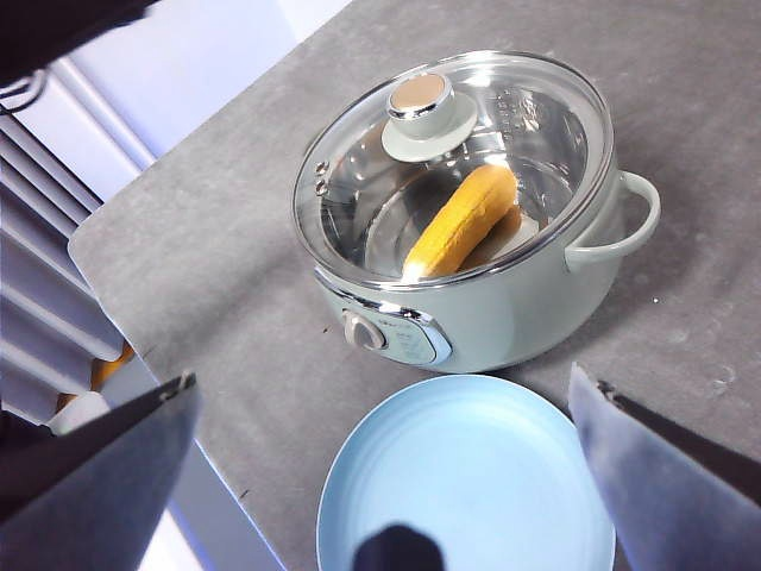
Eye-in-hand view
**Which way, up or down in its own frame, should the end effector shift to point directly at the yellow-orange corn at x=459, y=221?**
Down

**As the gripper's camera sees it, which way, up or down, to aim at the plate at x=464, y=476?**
Down

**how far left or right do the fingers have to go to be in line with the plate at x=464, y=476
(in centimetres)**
5.3 cm right

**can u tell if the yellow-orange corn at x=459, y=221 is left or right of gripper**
Right

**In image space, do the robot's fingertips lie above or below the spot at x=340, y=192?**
Below

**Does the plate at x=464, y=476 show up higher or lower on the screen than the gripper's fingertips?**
Lower

